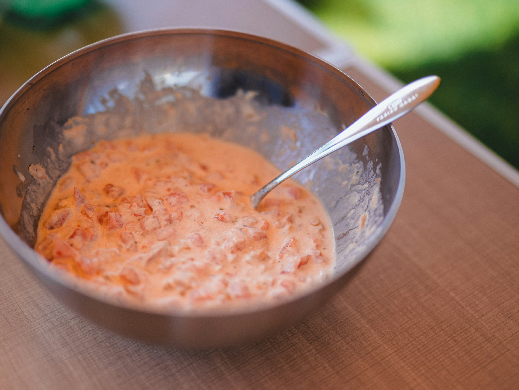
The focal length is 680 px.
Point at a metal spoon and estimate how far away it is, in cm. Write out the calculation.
Position in the image: (361, 127)
Opposite edges: (251, 199), (438, 77)
Size in pixels = sqrt((438 - 251)^2 + (199 - 77)^2) = 223 px
True size: about 12.1 cm
Depth = focal length * true size / size in pixels = 680 * 12.1 / 223 = 36.9 cm
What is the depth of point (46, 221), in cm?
37.9
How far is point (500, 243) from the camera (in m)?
0.42
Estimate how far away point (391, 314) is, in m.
0.38
